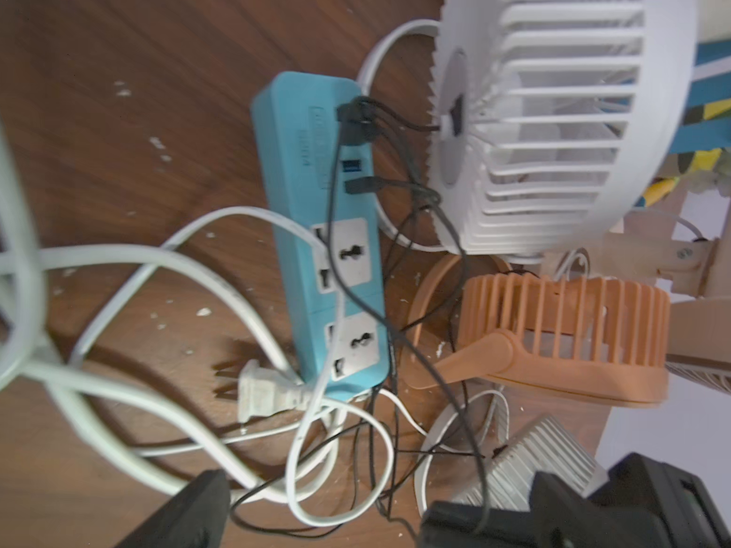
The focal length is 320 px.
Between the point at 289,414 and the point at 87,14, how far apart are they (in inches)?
8.13

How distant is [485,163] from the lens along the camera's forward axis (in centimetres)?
13.4

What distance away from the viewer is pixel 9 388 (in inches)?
5.15

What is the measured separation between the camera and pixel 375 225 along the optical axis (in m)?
0.187

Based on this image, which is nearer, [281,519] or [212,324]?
[212,324]

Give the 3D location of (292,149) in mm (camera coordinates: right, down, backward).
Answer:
(-35, -56, -157)

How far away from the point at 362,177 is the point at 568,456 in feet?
0.766

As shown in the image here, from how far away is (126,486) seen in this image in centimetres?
15.9

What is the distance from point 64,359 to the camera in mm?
141

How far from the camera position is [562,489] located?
7.6 cm

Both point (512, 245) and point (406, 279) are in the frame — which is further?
point (406, 279)

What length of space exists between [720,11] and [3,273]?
0.399m

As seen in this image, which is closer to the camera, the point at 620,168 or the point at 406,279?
the point at 620,168

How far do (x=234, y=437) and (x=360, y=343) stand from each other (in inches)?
3.55

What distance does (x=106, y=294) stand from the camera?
14.8 centimetres

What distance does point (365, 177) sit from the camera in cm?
17.4

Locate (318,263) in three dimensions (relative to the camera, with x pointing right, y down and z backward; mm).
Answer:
(-25, -5, -172)

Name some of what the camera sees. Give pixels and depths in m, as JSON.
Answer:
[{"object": "teal power strip", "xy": [315, 266], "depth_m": 0.172}, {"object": "orange fan", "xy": [559, 329], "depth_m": 0.170}, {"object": "loose white plug", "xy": [262, 387], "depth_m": 0.171}]
